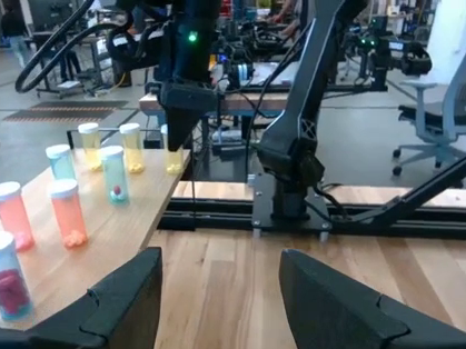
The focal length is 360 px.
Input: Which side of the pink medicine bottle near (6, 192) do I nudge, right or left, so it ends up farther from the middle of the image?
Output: right
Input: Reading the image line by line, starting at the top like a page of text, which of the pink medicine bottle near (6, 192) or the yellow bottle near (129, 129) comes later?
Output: the pink medicine bottle
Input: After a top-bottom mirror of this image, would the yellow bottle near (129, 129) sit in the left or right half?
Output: left
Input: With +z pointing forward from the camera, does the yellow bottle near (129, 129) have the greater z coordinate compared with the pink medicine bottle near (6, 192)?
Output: yes
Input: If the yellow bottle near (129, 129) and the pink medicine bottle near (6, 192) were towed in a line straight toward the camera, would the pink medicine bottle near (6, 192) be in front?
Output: yes
